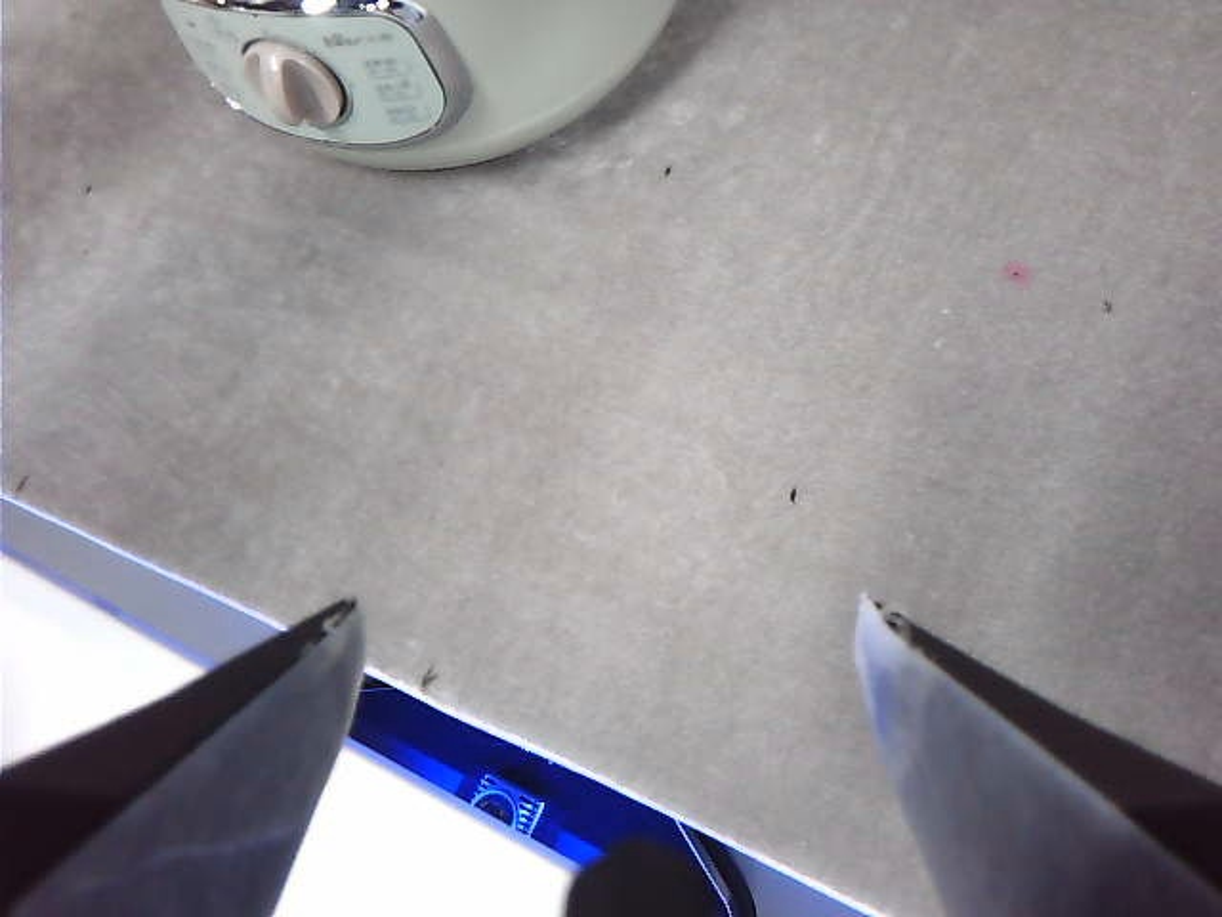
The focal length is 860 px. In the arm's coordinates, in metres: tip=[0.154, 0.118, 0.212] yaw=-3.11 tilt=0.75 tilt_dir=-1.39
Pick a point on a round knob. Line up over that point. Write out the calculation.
Round knob: pixel (291, 77)
Where the gripper would land: (693, 720)
Offset right in the image ≈ -0.140 m
Offset up in the image ≈ 0.225 m
Image right, in the arm's axes = (cos(yaw), sin(yaw)) = (cos(-3.11), sin(-3.11)) = (-1.000, -0.032)
Image up, in the arm's axes = (-sin(yaw), cos(yaw)) = (0.032, -1.000)
Move = offset right · image right + offset up · image up = -0.140 · (-1.000, -0.032) + 0.225 · (0.032, -1.000) = (0.147, -0.221) m
Goal = tip + move = (0.154, 0.118) + (0.147, -0.221) = (0.301, -0.103) m
Length of the move = √(0.147² + (-0.221)²) = 0.265 m
Lined up before moving (within 0.02 m)? 0.265 ≥ 0.02, so no
